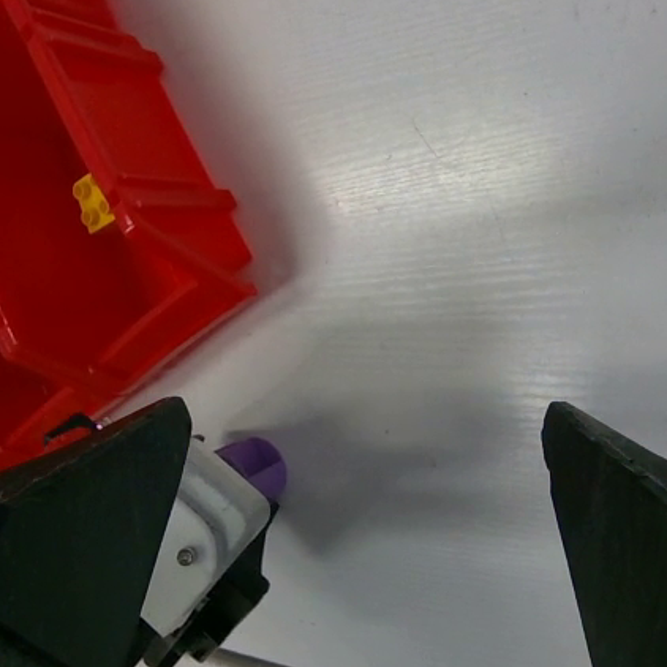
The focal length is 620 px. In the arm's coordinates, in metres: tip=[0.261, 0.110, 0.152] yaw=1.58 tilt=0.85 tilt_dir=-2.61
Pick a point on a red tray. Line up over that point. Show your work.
Red tray: pixel (16, 320)
Spot straight below the gripper: (536, 333)
Offset right in the image ≈ -0.250 m
Offset up in the image ≈ 0.000 m
Image right, in the arm's axes = (cos(yaw), sin(yaw)) = (cos(1.58), sin(1.58)) = (-0.009, 1.000)
Image up, in the arm's axes = (-sin(yaw), cos(yaw)) = (-1.000, -0.009)
Move = offset right × image right + offset up × image up = -0.250 × (-0.009, 1.000) + 0.000 × (-1.000, -0.009) = (0.002, -0.250) m
Target = tip + move = (0.261, 0.110) + (0.002, -0.250) = (0.263, -0.140) m
Distance to move = √(0.002² + (-0.250)²) = 0.250 m
Lined up already (within 0.02 m)? 0.250 ≥ 0.02, so no
